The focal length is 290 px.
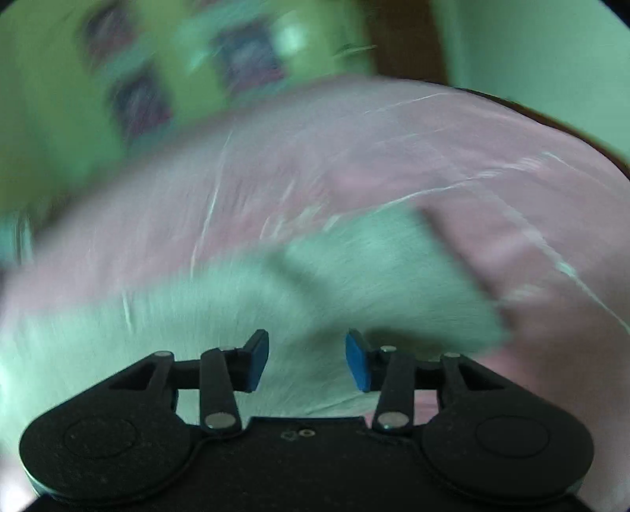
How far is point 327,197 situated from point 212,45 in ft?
5.532

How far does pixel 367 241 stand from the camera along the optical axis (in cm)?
21.7

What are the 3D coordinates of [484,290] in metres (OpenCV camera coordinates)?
(0.112, 0.013, 0.163)

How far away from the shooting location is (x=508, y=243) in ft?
0.600

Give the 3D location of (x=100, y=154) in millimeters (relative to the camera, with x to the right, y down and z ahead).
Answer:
(-1400, -773, 1503)

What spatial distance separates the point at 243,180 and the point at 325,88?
0.587 m

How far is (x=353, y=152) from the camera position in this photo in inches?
14.33

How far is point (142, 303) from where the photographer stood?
0.865 feet

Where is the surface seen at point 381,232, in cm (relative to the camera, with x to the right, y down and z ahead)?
(5.5, -2.8, 21.9)

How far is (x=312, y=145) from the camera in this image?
423 millimetres

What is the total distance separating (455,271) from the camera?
17.7 cm

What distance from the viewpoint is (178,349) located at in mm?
198

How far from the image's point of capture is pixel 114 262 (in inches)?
14.80

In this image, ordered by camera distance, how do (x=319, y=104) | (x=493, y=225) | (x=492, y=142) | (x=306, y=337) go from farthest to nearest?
(x=319, y=104), (x=492, y=142), (x=493, y=225), (x=306, y=337)

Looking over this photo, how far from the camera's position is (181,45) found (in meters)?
1.230

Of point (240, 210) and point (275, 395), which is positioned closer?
point (275, 395)

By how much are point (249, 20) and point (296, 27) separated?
0.287 m

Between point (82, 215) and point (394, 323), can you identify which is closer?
point (394, 323)

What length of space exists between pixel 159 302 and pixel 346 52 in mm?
2030

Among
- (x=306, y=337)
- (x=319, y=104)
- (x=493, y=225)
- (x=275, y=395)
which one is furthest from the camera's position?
(x=319, y=104)

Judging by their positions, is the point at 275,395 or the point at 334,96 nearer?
the point at 275,395

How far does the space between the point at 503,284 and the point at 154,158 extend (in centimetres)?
103.8
